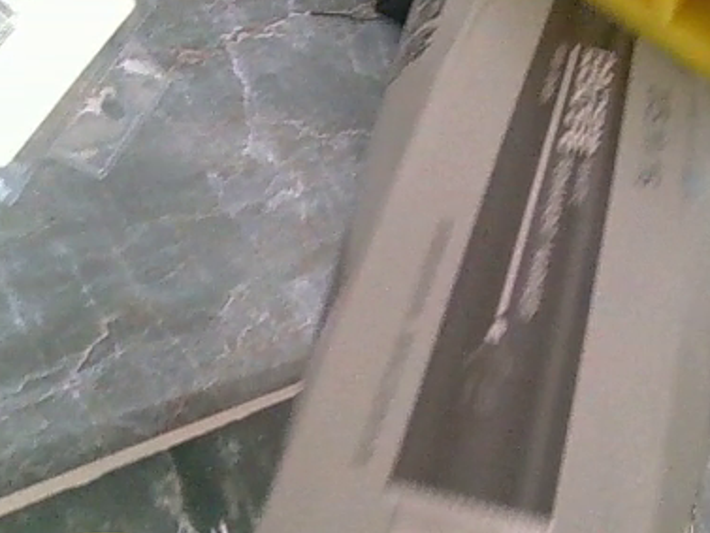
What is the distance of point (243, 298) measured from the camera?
0.921 ft

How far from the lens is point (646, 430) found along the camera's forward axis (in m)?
0.066

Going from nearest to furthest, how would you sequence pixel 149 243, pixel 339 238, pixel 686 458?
pixel 686 458 < pixel 149 243 < pixel 339 238

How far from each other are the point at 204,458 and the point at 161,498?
0.018 metres

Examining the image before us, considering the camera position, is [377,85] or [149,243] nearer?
[149,243]

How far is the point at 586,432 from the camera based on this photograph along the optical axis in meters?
0.067

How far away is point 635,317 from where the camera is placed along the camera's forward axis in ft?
0.237

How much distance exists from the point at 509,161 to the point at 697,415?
3.5 cm

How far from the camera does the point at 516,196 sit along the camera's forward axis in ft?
0.269

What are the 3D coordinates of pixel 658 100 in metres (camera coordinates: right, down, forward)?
(0.038, -0.021, 0.089)

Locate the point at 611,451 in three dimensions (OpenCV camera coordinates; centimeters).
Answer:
(2.3, 1.7, 6.5)

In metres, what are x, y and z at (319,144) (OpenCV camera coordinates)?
(-0.014, -0.049, 0.302)

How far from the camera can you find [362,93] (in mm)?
315

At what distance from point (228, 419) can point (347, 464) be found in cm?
20.1

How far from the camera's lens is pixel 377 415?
7.0cm

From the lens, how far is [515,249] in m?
0.078

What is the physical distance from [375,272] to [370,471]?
0.83 inches

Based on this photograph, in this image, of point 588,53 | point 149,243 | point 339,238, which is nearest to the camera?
point 588,53

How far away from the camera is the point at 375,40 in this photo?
321 millimetres

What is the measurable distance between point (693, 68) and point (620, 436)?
52mm

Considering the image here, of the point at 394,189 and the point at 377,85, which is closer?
the point at 394,189

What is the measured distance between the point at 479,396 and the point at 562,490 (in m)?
0.011

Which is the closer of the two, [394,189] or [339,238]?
[394,189]
